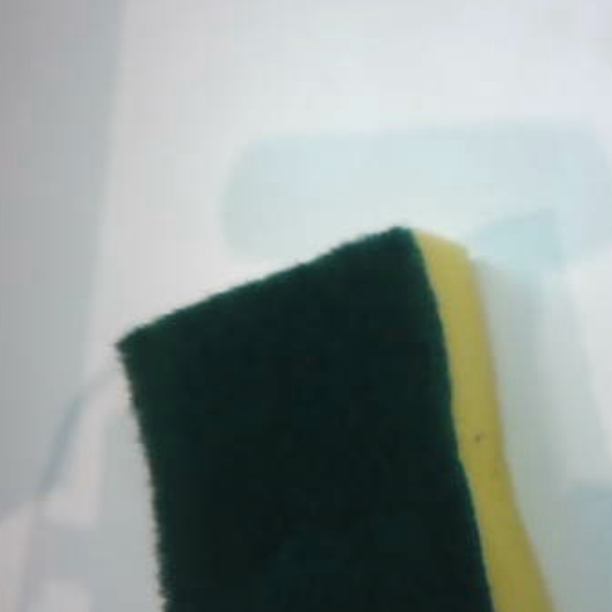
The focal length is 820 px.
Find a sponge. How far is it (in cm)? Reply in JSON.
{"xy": [350, 576], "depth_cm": 14.3}
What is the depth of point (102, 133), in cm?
22.8
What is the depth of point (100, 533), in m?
0.212
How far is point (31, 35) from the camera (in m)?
0.248
